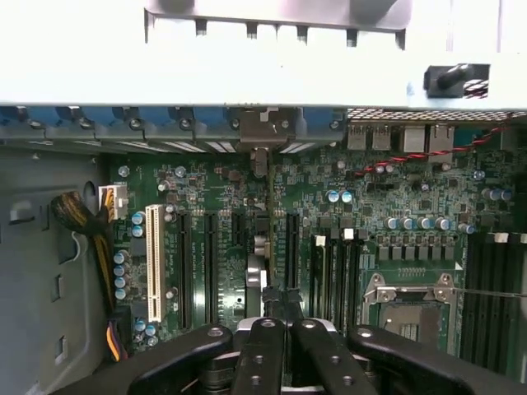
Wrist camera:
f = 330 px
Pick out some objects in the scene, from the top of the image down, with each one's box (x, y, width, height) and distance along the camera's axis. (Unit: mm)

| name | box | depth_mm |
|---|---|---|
| red and black wire | [352, 127, 152, 50] | 235 |
| green computer motherboard | [110, 145, 415, 210] | 251 |
| blue capacitor | [326, 190, 13, 13] | 242 |
| blue capacitor | [340, 191, 12, 13] | 240 |
| white PCI slot | [145, 204, 21, 118] | 231 |
| blue capacitor | [131, 211, 15, 14] | 236 |
| black RAM slot | [204, 212, 14, 111] | 241 |
| black RAM slot | [176, 212, 18, 116] | 240 |
| black RAM slot | [231, 212, 14, 34] | 241 |
| black RAM slot | [285, 213, 15, 76] | 241 |
| blue capacitor | [132, 225, 12, 13] | 237 |
| black RAM slot | [460, 234, 23, 129] | 255 |
| black RAM slot | [473, 234, 22, 133] | 257 |
| black RAM slot | [345, 241, 17, 89] | 248 |
| black RAM slot | [485, 243, 23, 128] | 260 |
| blue capacitor | [113, 265, 12, 11] | 239 |
| blue capacitor | [114, 276, 12, 12] | 239 |
| blue capacitor | [114, 288, 13, 12] | 240 |
| blue capacitor | [134, 319, 13, 13] | 244 |
| blue capacitor | [145, 324, 11, 13] | 244 |

